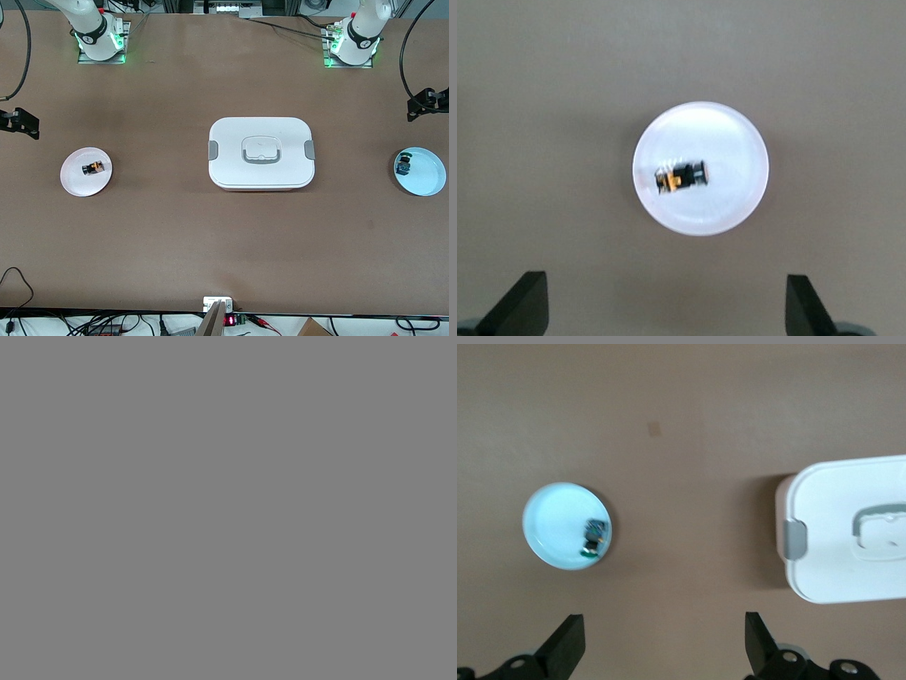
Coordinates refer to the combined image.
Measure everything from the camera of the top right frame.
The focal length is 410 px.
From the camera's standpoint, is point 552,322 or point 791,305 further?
point 552,322

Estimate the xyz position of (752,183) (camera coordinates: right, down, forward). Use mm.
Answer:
(100, 21, 571)

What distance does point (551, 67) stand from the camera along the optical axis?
54.2 centimetres

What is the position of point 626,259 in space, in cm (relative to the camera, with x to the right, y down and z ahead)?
(-8.1, 13.3, 60.7)

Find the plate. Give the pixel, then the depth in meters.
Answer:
(721, 204), 0.583 meters

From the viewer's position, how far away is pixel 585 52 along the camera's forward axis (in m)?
0.538

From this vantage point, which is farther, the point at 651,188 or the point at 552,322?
the point at 552,322

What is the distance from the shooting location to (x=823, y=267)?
0.608 m

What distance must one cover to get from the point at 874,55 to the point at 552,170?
0.473 m

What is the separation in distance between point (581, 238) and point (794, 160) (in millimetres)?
325

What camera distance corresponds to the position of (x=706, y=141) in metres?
0.561

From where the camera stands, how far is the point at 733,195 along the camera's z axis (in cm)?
58.0

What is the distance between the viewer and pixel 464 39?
53.4 cm

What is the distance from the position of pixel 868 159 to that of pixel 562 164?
0.432m

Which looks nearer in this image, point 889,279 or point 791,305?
point 791,305

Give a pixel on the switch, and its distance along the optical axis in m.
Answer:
(680, 176), 0.542 m

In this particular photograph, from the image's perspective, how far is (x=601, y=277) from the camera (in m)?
0.613

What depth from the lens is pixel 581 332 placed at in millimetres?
633

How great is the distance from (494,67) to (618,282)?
1.141 ft
